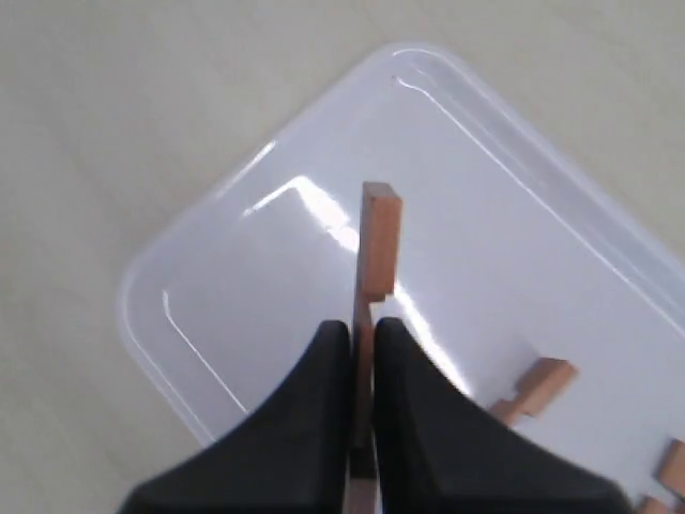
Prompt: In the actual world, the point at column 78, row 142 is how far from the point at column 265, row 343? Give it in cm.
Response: 13.0 centimetres or so.

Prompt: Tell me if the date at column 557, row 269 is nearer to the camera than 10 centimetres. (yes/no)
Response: No date in view, so I can't say.

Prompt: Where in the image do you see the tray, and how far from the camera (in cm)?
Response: column 246, row 278, 23.1 centimetres

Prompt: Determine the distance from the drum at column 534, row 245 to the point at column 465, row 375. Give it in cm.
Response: I don't see any drum in this image.

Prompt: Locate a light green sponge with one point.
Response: I can't spot any light green sponge.

